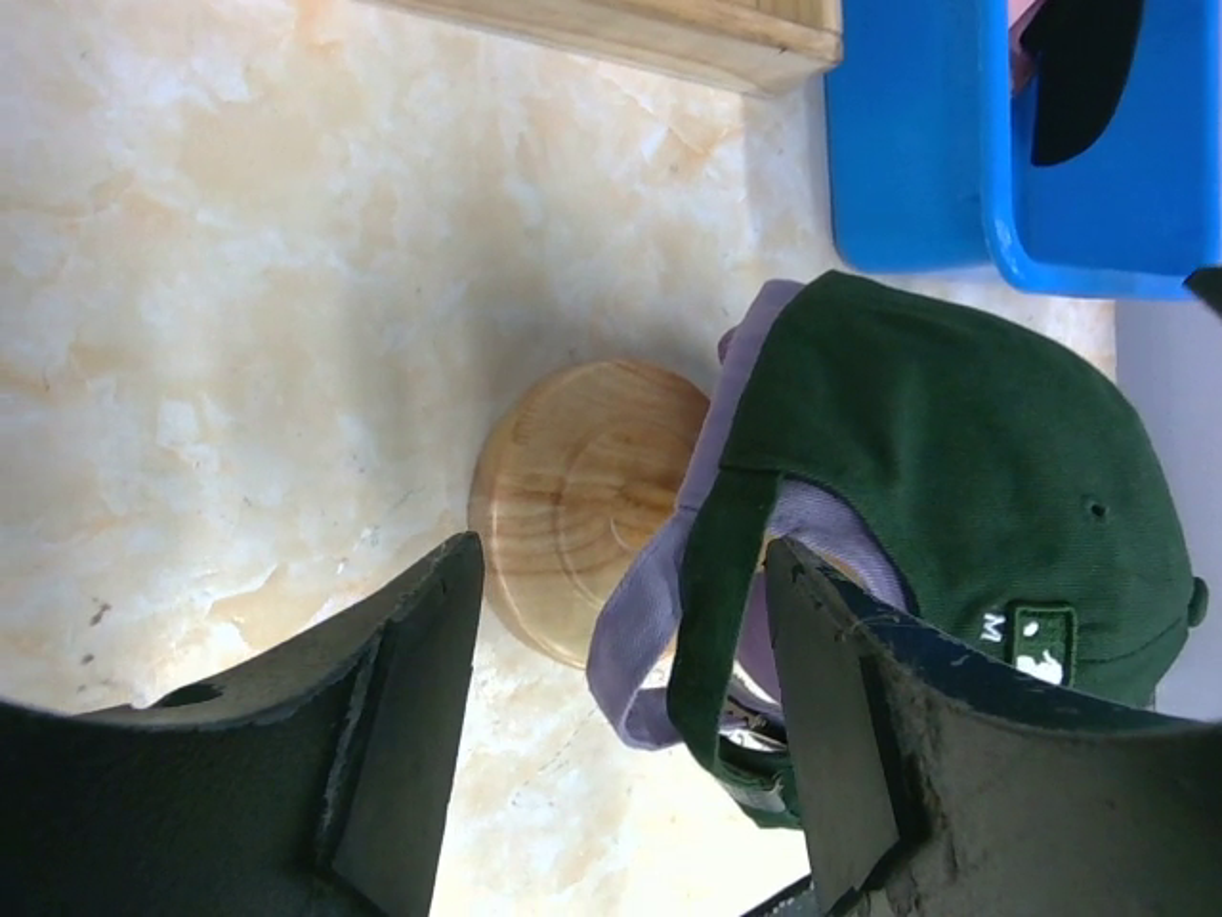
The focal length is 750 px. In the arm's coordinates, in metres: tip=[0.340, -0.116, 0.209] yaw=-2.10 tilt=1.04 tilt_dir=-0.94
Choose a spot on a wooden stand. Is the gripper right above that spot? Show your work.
Wooden stand: pixel (579, 476)
Spot straight below the gripper: (371, 524)
Offset right in the image: about 0.088 m
Offset up in the image: about 0.020 m
Image right, in the arm's axes = (cos(yaw), sin(yaw)) = (cos(-2.10), sin(-2.10)) = (-0.505, -0.863)
Image up, in the arm's axes = (-sin(yaw), cos(yaw)) = (0.863, -0.505)
Move = offset right * image right + offset up * image up = 0.088 * (-0.505, -0.863) + 0.020 * (0.863, -0.505) = (-0.027, -0.086) m
Target = tip + move = (0.340, -0.116) + (-0.027, -0.086) = (0.313, -0.202) m
Length of the move = sqrt((-0.027)^2 + (-0.086)^2) = 0.090 m
Lined up (within 0.02 m)? 0.090 >= 0.02, so no
